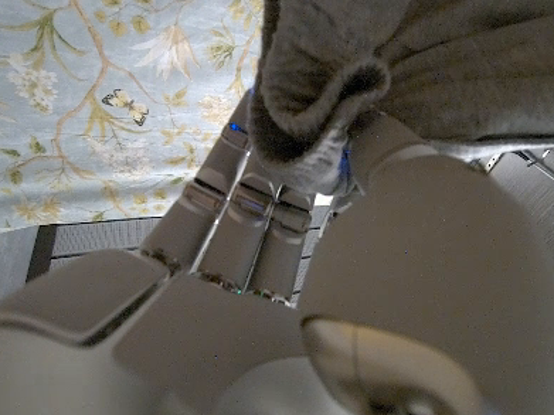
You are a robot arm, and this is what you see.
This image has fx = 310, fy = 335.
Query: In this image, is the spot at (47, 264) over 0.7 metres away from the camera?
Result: yes
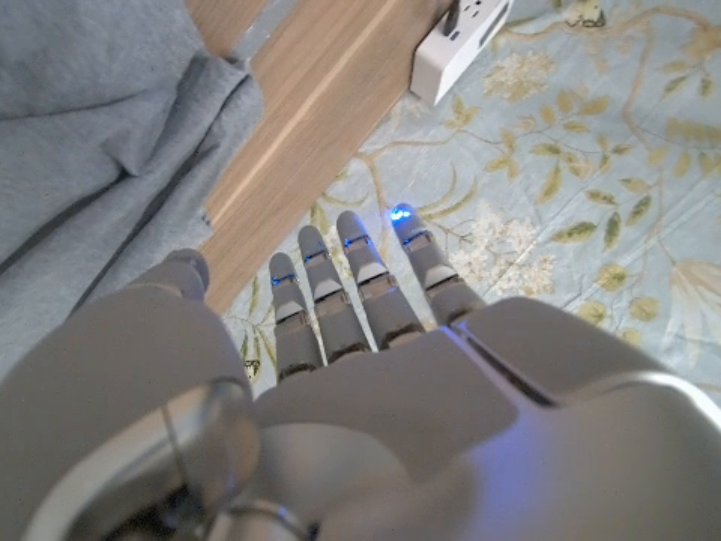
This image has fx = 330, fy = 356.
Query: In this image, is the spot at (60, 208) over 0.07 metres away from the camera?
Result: yes
